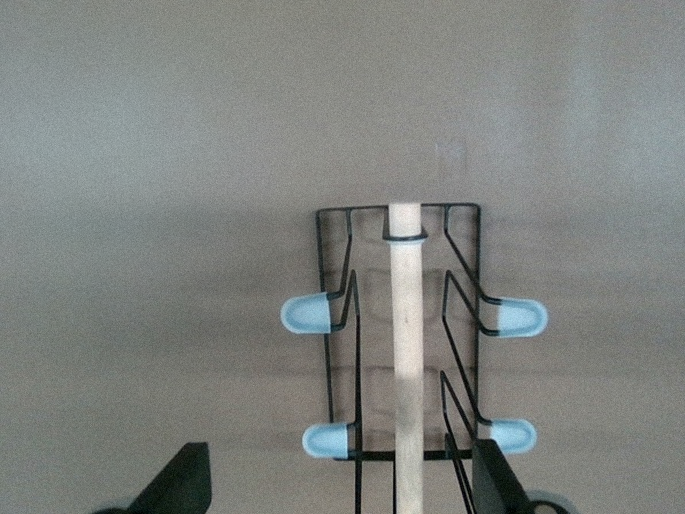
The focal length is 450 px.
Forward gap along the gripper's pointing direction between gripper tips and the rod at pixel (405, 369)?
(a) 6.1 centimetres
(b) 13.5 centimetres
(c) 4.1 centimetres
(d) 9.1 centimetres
c
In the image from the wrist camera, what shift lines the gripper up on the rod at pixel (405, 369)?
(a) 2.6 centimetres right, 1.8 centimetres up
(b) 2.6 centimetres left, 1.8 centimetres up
a
